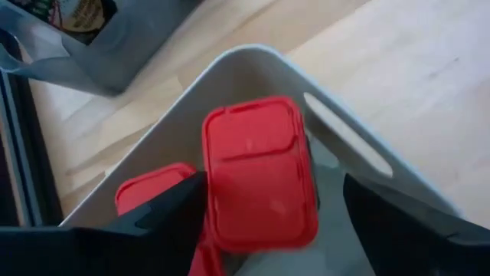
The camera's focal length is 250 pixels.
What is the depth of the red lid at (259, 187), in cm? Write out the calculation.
Physical size ≈ 6.0 cm
Opposite edges: (249, 103), (267, 248)
Apparent size = √((267 - 249)² + (248 - 103)²) = 146 px
Depth = focal length × physical size / apparent size = 250 × 6.0 / 146 = 10.3 cm
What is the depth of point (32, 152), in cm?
25.2
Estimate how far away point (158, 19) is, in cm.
22.1
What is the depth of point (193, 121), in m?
0.147
